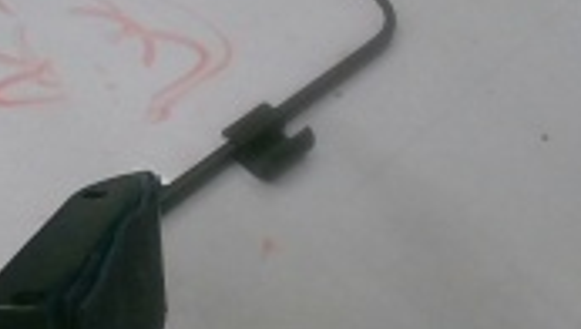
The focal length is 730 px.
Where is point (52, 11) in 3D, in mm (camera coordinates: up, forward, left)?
(44, 217, 69)

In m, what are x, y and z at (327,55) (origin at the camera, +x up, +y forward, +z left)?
(0.032, 0.219, -0.011)

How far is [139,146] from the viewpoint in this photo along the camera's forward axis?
0.619ft

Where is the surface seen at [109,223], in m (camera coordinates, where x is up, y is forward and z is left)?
(-0.007, 0.087, 0.021)

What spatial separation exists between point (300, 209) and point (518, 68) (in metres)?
0.092

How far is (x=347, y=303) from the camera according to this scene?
0.168m

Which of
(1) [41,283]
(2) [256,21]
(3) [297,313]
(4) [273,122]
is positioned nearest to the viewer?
(1) [41,283]

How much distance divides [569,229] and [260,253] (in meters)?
0.082

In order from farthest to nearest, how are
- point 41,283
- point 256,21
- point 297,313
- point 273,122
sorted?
point 256,21 → point 273,122 → point 297,313 → point 41,283

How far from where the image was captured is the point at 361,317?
16.6cm

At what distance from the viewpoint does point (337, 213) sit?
185 millimetres

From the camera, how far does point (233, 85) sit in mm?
207

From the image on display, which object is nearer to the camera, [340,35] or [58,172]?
[58,172]

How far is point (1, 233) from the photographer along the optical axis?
168mm

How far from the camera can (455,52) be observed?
0.756 feet

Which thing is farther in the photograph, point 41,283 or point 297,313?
point 297,313

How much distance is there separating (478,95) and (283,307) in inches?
3.74

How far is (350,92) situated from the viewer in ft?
0.700

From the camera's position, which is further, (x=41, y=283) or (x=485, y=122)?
(x=485, y=122)

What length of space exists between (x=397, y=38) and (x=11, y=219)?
0.127m

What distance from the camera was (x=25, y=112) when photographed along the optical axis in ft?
0.628

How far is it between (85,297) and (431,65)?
169 mm
